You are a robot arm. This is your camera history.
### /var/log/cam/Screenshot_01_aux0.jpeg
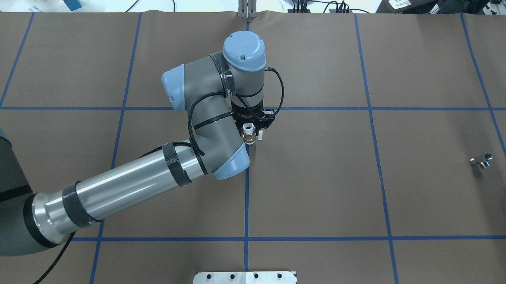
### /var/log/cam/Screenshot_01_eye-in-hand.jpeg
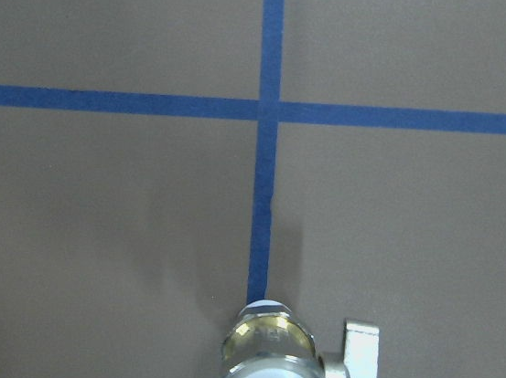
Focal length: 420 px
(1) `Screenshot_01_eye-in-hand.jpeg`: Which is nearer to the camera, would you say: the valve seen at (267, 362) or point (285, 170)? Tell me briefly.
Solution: The valve seen at (267, 362), by the look of it.
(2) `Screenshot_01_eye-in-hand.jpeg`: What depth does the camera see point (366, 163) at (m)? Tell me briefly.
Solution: The depth is 0.211 m.
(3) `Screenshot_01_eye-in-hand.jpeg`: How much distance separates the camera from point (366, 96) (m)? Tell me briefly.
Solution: About 0.207 m.
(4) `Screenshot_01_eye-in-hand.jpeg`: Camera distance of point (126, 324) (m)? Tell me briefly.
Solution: 0.214 m, roughly.
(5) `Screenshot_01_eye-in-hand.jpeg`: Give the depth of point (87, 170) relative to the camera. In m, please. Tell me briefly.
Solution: Point (87, 170) sits about 0.205 m away.
